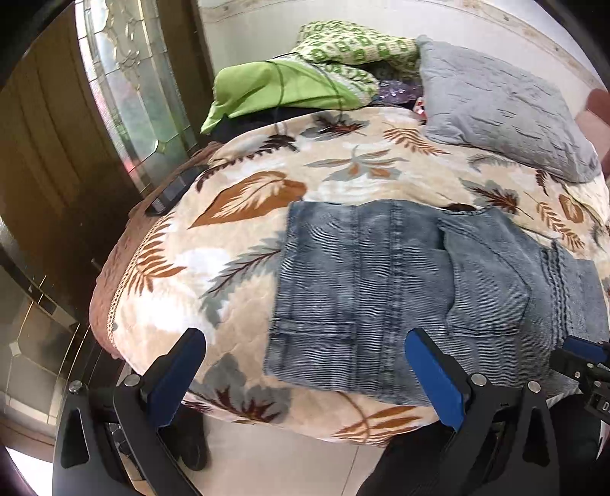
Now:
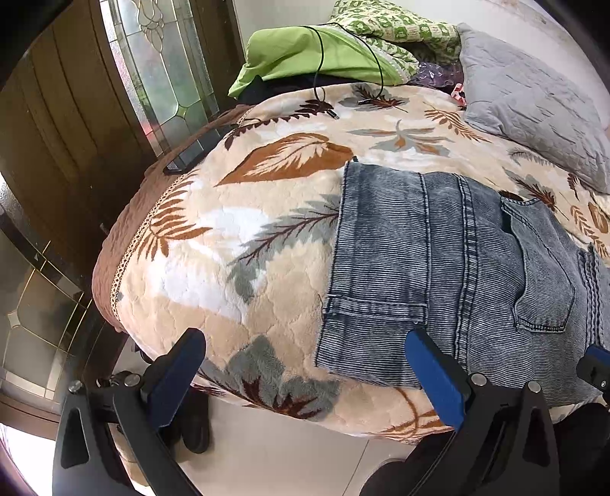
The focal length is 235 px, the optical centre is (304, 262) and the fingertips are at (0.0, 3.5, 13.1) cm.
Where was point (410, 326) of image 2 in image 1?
[339, 341]
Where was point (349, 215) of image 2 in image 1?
[290, 251]
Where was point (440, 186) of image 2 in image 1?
[372, 215]
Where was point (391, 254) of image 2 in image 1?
[323, 282]
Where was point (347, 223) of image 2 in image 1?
[288, 259]
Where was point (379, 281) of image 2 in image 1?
[313, 305]
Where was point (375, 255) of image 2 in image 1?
[310, 283]
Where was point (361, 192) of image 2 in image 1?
[301, 230]
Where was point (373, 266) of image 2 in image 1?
[308, 293]
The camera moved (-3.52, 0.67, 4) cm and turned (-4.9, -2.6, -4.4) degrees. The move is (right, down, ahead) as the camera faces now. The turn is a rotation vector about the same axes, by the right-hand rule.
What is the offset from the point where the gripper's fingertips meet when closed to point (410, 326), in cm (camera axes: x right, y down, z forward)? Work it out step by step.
Match in image 1: (339, 341)
Lens distortion: too large to triangulate
Depth ≈ 12.8 cm
Right of the camera ≈ 6.5 cm
Down from the camera ≈ 3.9 cm
Offset = (right, down, depth) - fingertips = (6.5, 3.9, 12.8) - (0.0, 3.5, 13.1) = (6.5, 0.4, -0.3) cm
Would closing now pinch that exact spot? no
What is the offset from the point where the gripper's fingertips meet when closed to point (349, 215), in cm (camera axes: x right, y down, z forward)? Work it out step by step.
Match in image 1: (290, 251)
Lens distortion: small
With the camera's turn undone = (290, 251) rotated by (4.9, 2.6, 4.4) degrees = (302, 230)
Parallax in x = 302 - 349 = -47 px
Pixels from centre = 302 - 304 = -2 px
Depth = (focal length · move right - pixels from centre · move ahead) / parallax = (235 · (-3.52) - (-2) · 4) / (-47) = (-827.2 - (-8)) / (-47) = -819.2 / (-47) = 17.4 cm
Right of the camera ≈ 3.5 cm
Down from the camera ≈ -3.6 cm
Offset = (right, down, depth) - fingertips = (3.5, -3.6, 17.4) - (0.0, 3.5, 13.1) = (3.5, -7.1, 4.3) cm
Would closing now pinch that exact spot? no
